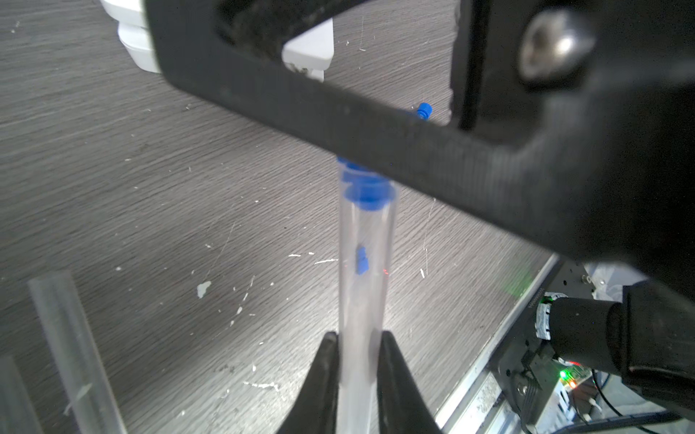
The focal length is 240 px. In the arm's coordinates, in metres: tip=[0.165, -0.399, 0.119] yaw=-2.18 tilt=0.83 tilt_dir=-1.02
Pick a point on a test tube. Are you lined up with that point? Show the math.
Test tube: at (68, 320)
Going straight down, the gripper lands at: (296, 316)
Gap right in the image ≈ -0.131 m
Gap up in the image ≈ 0.005 m
Image right, in the arm's axes = (cos(yaw), sin(yaw)) = (cos(-2.18), sin(-2.18)) = (-0.572, -0.820)
Image up, in the arm's axes = (-sin(yaw), cos(yaw)) = (0.820, -0.572)
Move = gap right × image right + gap up × image up = -0.131 × (-0.572, -0.820) + 0.005 × (0.820, -0.572) = (0.079, 0.105) m
Goal = tip + move = (0.165, -0.399) + (0.079, 0.105) = (0.244, -0.294) m
Length of the move = √(0.079² + 0.105²) = 0.131 m
Lined up (within 0.02 m)? 0.131 ≥ 0.02, so no
